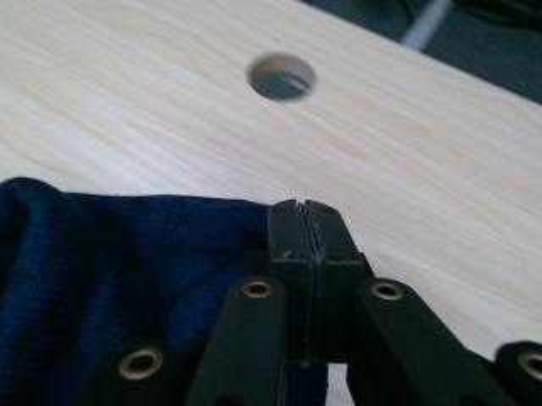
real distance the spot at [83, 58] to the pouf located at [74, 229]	no pouf in this image
depth of the knit located at [33, 279]	11.0 cm
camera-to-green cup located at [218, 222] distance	no green cup visible
